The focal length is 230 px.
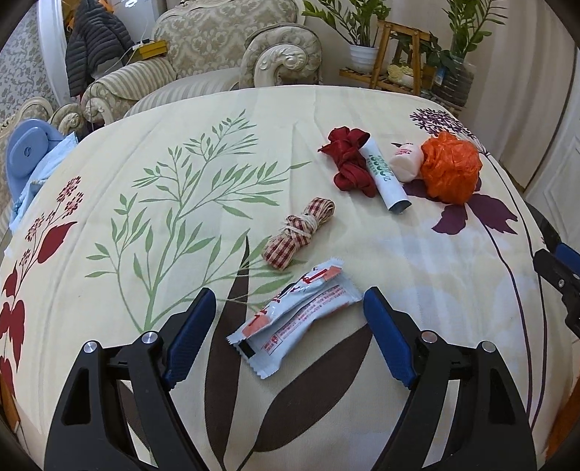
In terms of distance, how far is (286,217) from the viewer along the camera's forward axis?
0.508 ft

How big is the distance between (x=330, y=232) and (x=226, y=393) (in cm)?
11.3

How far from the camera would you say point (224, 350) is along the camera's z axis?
10.6cm

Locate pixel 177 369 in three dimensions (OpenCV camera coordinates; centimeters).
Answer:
(-4.0, 4.8, 6.4)

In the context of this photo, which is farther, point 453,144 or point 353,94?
point 353,94

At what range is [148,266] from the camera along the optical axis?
0.136 meters

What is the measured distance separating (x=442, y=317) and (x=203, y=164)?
226mm

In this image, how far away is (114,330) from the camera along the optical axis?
0.107 meters

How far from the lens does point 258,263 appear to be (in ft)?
0.445

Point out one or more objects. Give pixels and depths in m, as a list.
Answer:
- white tube [384,178]: 0.158 m
- scrunched orange bag [451,167]: 0.135 m
- desk [419,260]: 0.129 m
- small white bottle [405,163]: 0.161 m
- dark red ribbon [347,163]: 0.162 m
- crumpled pale-blue wrapper [295,319]: 0.105 m

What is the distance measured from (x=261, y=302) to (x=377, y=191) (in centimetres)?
11.7

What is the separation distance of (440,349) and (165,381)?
95 mm

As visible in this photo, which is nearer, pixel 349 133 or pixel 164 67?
pixel 349 133

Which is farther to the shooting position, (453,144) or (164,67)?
(164,67)

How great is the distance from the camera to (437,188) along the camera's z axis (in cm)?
15.0

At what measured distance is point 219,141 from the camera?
22.4cm

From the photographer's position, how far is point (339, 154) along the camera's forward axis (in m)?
0.165

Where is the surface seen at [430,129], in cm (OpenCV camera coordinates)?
(18.1, -13.6, 23.0)
